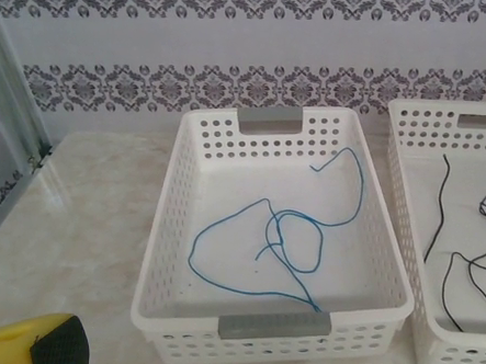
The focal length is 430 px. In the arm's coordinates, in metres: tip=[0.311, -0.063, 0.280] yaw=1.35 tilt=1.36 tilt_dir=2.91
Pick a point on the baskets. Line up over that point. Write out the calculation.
Baskets: pixel (161, 283)
Spot straight below the gripper: below the picture
Error right in the picture: about -0.110 m
Error up in the picture: about 0.186 m
Picture right, in the arm's axes = (cos(yaw), sin(yaw)) = (cos(1.35), sin(1.35)) = (0.219, 0.976)
Picture up, in the arm's axes = (-sin(yaw), cos(yaw)) = (-0.976, 0.219)
Move = error right * picture right + error up * picture up = -0.110 * (0.219, 0.976) + 0.186 * (-0.976, 0.219) = (-0.206, -0.067) m
New position = tip + move = (0.311, -0.063) + (-0.206, -0.067) = (0.105, -0.130) m
Length of the move = sqrt((-0.206)^2 + (-0.067)^2) = 0.217 m
Already lined up (within 0.02 m)? 0.217 >= 0.02, so no
